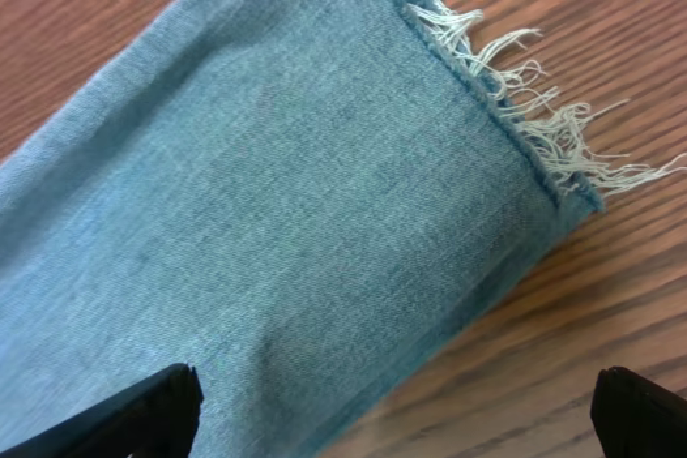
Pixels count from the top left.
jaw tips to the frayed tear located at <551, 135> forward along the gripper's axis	66 millimetres
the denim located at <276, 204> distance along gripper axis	61 millimetres
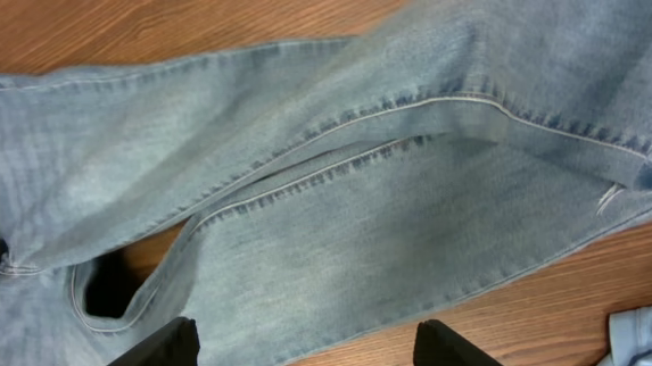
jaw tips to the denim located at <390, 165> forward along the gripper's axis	220 millimetres
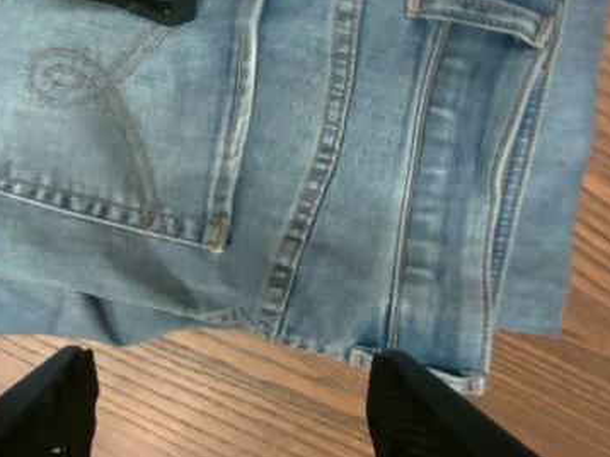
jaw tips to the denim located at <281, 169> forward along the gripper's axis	150 millimetres
